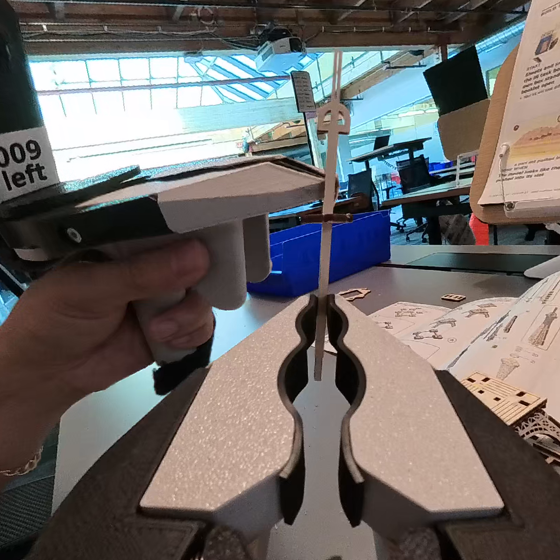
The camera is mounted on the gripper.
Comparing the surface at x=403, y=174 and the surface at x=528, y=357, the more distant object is the surface at x=403, y=174.
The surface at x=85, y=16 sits 486.1 cm from the camera.
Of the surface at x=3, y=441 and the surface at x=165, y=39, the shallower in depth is the surface at x=3, y=441.
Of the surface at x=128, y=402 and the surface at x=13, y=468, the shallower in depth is the surface at x=13, y=468.
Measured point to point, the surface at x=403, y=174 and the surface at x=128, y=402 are 490.2 cm apart.
